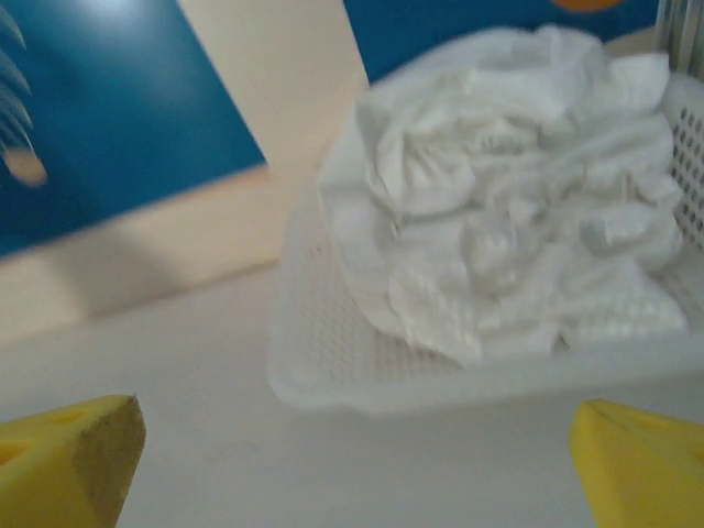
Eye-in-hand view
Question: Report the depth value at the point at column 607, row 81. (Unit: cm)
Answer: 37.1 centimeters or so.

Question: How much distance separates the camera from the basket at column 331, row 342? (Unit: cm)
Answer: Approximately 34.5 centimeters.

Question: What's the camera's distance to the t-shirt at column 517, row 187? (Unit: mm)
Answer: Close to 374 millimeters.

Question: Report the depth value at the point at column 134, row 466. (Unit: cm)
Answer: Somewhere near 9.4 centimeters.

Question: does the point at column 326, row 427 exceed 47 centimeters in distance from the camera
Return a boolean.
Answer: false

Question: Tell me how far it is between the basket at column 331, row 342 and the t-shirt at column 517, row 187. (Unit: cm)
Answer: Just about 20.8 centimeters.

